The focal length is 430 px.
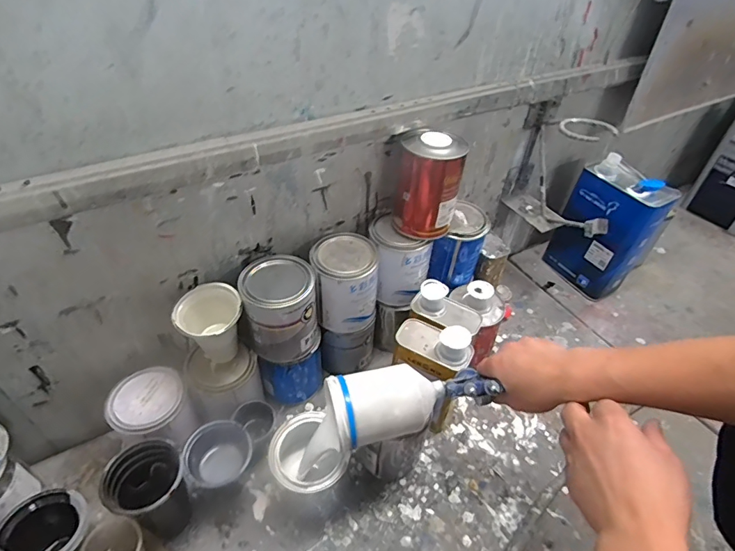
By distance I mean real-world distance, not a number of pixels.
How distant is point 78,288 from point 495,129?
70.6cm

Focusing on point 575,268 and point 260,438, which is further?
point 575,268

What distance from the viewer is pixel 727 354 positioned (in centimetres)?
35.9

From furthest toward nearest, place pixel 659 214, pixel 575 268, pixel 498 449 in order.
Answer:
pixel 575 268 > pixel 659 214 > pixel 498 449

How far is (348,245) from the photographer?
0.699 metres

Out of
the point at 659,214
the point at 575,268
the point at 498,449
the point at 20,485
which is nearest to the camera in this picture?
the point at 20,485

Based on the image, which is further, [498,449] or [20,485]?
[498,449]

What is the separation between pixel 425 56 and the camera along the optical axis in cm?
62.3

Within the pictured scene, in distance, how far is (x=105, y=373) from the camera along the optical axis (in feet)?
2.199

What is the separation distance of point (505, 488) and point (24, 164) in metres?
0.771

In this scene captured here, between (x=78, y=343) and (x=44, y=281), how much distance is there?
12.5cm

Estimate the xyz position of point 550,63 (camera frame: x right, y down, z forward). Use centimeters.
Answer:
(32.5, -37.7, 77.3)

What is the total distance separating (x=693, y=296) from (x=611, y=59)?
2.009 feet

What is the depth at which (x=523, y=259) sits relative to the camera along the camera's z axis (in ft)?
3.632

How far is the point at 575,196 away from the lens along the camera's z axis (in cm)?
95.6

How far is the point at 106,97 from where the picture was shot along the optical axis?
1.467 ft

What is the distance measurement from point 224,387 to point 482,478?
0.434m

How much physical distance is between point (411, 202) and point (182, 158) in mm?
342

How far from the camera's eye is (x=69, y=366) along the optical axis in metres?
0.629

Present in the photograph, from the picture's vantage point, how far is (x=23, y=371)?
0.590 metres

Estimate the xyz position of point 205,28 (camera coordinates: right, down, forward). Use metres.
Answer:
(-0.172, -0.262, 0.461)

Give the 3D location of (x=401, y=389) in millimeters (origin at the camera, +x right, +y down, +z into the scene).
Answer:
(43, 143, 544)

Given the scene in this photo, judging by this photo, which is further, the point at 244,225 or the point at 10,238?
the point at 244,225
